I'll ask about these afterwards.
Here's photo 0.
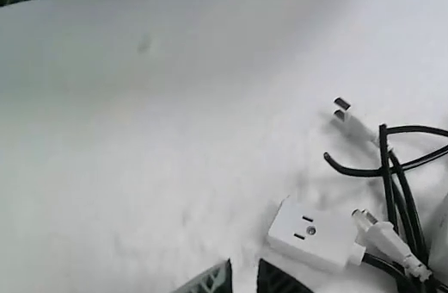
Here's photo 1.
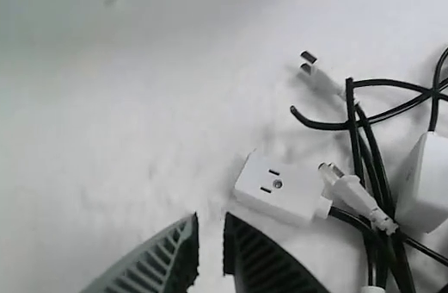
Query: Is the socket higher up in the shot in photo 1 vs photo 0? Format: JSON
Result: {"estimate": "yes"}
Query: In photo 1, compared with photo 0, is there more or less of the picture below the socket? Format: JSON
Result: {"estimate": "more"}
